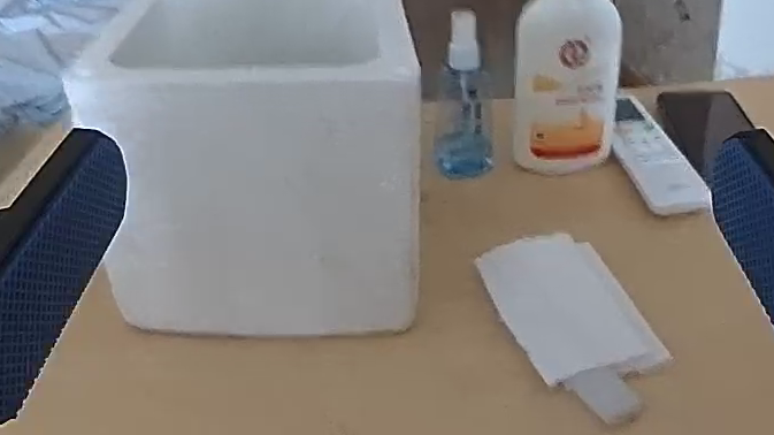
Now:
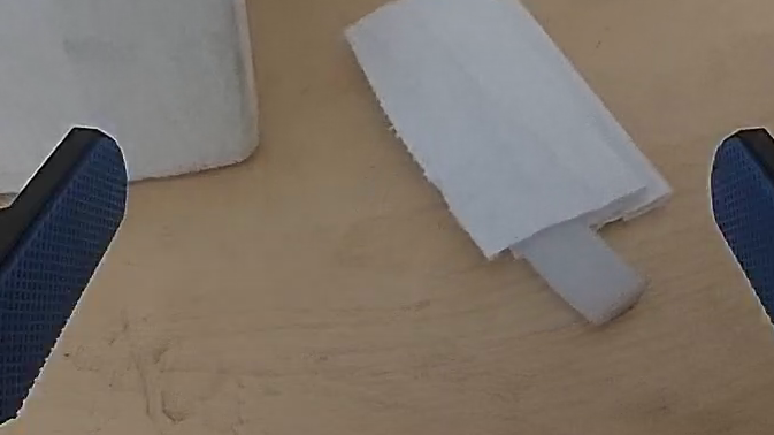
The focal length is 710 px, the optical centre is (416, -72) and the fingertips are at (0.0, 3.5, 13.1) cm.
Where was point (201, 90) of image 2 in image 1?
[387, 287]
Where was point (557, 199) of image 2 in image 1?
[595, 356]
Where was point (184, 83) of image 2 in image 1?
[378, 279]
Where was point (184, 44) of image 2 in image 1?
[382, 257]
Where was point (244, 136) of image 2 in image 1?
[408, 315]
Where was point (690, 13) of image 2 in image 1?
[713, 255]
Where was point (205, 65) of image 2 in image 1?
[392, 269]
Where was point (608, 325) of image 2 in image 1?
[618, 427]
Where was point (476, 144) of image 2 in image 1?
[549, 324]
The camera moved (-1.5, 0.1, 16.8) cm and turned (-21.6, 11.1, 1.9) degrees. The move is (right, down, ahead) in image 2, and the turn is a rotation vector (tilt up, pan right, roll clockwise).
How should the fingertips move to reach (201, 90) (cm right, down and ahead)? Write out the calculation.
Same point in image 1: (387, 287)
Lens distortion: too large to triangulate
Depth by eye ~ 20.8 cm
Right of the camera ~ -6.6 cm
Down from the camera ~ 5.0 cm
From the fingertips = (right, down, depth) - fingertips = (-6.6, 5.0, 20.8) - (0.0, 3.5, 13.1) = (-6.6, 1.5, 7.7) cm
Between the fingers? no
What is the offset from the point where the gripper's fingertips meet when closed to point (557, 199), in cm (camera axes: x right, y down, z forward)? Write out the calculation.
Same point in image 1: (595, 356)
Lens distortion: too large to triangulate
Depth by eye ~ 21.0 cm
Right of the camera ~ 4.5 cm
Down from the camera ~ 8.6 cm
From the fingertips = (right, down, depth) - fingertips = (4.5, 8.6, 21.0) - (0.0, 3.5, 13.1) = (4.5, 5.1, 7.9) cm
Between the fingers? no
